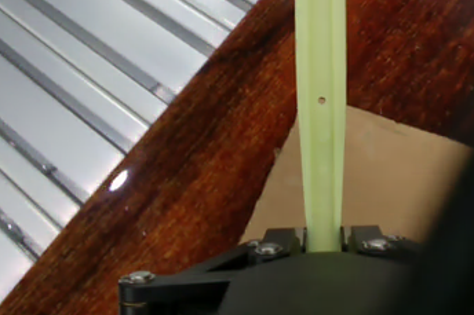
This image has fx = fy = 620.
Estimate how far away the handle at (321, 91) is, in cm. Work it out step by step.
Real size ≈ 1.3 cm
Edge pixels: (296, 91), (346, 91)
Size in pixels = 346 − 296 = 50 px
Distance from the camera = focal length × real size / size in pixels = 620 × 1.3 / 50 = 16.1 cm
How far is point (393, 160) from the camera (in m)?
0.35
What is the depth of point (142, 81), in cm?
40.5
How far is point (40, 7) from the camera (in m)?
0.44
